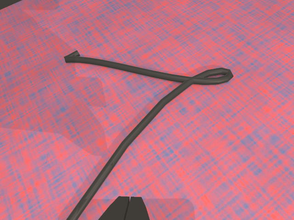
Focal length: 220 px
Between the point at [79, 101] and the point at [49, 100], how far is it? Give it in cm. I get 2.6 cm.
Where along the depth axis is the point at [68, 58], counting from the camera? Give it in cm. I'd estimate 19.4 cm.
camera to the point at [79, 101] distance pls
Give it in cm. The camera is 17.6 cm from the point at [79, 101].
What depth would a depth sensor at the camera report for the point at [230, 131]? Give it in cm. Its depth is about 15.1 cm.
